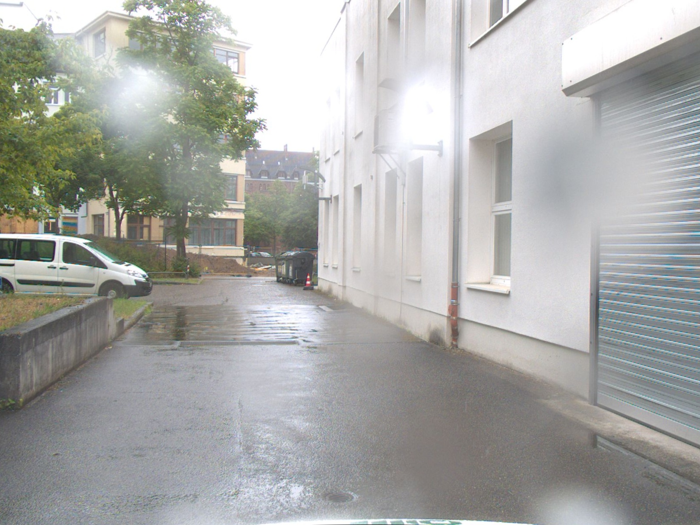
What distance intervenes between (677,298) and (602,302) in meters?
1.39

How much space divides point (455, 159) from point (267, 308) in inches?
349

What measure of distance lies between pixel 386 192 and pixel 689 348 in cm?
1098

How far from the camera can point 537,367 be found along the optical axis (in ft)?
29.7

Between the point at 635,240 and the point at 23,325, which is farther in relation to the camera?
the point at 23,325

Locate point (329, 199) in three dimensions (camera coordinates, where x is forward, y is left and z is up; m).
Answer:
(24.66, 0.70, 2.09)

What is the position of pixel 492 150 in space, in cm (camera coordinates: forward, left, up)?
(1148, -233, 174)

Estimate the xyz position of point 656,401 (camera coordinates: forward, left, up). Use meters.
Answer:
(6.53, -2.86, -1.24)

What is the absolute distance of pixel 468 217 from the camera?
11.4m

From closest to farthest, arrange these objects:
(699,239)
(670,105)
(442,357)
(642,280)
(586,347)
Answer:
1. (699,239)
2. (670,105)
3. (642,280)
4. (586,347)
5. (442,357)

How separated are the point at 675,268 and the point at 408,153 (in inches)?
347

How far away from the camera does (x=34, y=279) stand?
65.7 ft

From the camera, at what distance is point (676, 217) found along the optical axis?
627 centimetres

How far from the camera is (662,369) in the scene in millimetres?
6463

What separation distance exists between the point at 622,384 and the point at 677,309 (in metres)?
1.14

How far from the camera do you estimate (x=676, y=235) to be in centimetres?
624

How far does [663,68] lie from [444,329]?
661cm

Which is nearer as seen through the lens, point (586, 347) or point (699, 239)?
point (699, 239)

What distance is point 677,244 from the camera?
6234mm

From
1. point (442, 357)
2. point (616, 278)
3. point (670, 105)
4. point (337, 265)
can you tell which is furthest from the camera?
point (337, 265)

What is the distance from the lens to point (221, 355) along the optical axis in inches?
437

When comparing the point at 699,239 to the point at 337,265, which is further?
the point at 337,265

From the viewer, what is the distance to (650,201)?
6552 mm
